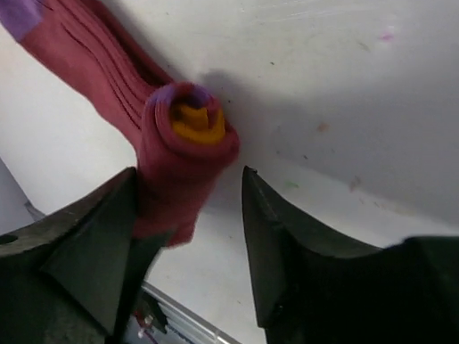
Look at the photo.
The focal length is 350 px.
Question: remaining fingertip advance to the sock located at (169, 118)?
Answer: About 11 millimeters, forward only.

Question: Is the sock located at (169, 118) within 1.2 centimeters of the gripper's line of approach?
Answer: No

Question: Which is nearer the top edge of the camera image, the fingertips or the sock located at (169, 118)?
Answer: The sock located at (169, 118) is closer to the top edge than the fingertips.

